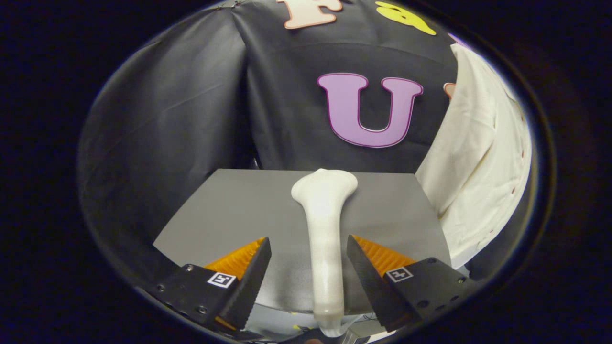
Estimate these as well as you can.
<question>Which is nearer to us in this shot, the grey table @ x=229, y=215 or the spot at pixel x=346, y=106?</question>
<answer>The grey table @ x=229, y=215</answer>
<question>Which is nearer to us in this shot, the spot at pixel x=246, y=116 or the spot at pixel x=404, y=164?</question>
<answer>The spot at pixel x=246, y=116</answer>
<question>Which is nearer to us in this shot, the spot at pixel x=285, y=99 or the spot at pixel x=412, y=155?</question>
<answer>The spot at pixel x=285, y=99</answer>
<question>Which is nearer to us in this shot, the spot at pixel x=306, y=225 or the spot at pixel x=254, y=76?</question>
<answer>The spot at pixel x=306, y=225</answer>
